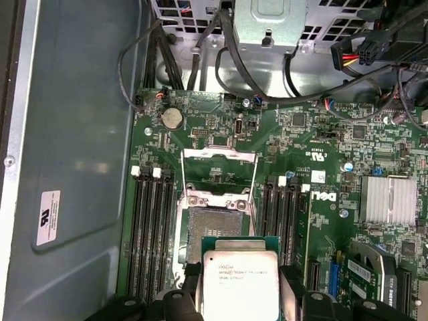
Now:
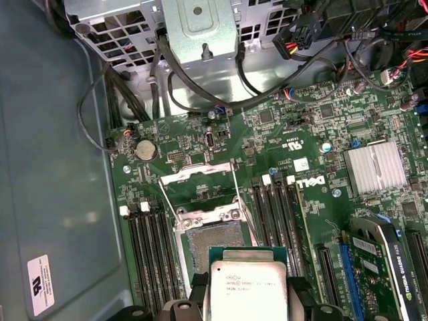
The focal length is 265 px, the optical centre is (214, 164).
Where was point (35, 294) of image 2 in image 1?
[42, 225]
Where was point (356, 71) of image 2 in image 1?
[400, 102]
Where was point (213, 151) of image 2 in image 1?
[237, 138]
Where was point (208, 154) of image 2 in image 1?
[231, 140]
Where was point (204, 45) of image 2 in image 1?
[268, 31]
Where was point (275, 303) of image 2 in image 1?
[270, 300]
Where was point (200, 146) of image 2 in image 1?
[226, 130]
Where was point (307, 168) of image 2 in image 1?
[323, 181]
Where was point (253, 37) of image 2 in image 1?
[310, 38]
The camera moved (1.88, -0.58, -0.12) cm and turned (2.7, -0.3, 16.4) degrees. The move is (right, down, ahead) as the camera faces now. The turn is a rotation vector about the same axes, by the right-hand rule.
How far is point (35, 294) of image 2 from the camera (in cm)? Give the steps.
In image 1: (42, 225)
Lens distortion: small
With the camera's turn undone = (42, 225) rotated by (-2.7, 0.3, -16.4) degrees = (67, 285)
Shift in x = 67 - 35 = 32 px
Pixels from centre = 67 - 214 = -147 px
Depth = (focal length × move right - pixels from centre × move ahead) / shift = (265 × 1.88 - (-147) × (-0.12)) / 32 = (498.2 - 17.64) / 32 = 480.56 / 32 = 15.0 cm
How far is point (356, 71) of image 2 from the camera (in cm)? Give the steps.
In image 1: (400, 102)
Lens distortion: small
With the camera's turn undone = (400, 102) rotated by (-2.7, 0.3, -16.4) degrees = (376, 65)
Shift in x = 376 - 356 = 20 px
Pixels from centre = 376 - 214 = 162 px
Depth = (focal length × move right - pixels from centre × move ahead) / shift = (265 × 1.88 - 162 × (-0.12)) / 20 = (498.2 - (-19.44)) / 20 = 517.64 / 20 = 25.9 cm
